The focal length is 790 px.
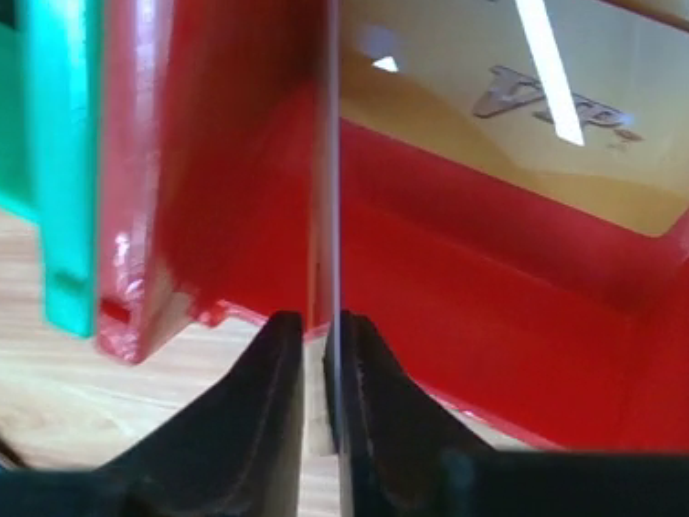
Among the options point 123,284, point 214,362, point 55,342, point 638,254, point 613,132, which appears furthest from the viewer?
point 55,342

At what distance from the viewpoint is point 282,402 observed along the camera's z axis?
0.10 meters

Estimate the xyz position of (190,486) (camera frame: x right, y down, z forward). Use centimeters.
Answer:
(-1.3, 2.0, 6.8)

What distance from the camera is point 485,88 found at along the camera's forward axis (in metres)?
0.16

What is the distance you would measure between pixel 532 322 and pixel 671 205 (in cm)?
4.4

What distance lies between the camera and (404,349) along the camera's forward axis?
0.18 meters

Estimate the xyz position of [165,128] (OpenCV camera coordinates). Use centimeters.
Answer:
(-2.4, -1.8, 10.6)

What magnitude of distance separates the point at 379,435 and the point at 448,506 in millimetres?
45

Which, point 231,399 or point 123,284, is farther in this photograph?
point 123,284

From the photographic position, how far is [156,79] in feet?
0.32

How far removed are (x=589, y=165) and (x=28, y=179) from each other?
5.12 inches

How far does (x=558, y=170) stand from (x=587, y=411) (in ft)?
0.19

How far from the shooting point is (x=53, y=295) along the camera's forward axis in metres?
0.14

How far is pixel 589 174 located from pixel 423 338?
2.10 inches

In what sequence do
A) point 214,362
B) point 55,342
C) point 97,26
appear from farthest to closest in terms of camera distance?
point 55,342 → point 214,362 → point 97,26

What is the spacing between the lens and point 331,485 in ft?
1.10

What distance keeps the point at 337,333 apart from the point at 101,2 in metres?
0.06

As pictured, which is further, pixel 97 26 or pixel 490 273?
pixel 490 273

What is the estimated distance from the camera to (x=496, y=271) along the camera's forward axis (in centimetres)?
20.0

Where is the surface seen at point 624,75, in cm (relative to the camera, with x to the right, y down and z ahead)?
(5.3, -3.5, 14.9)

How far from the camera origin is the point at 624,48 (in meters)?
0.14

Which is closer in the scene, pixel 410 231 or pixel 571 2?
pixel 571 2

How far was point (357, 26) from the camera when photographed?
0.16m
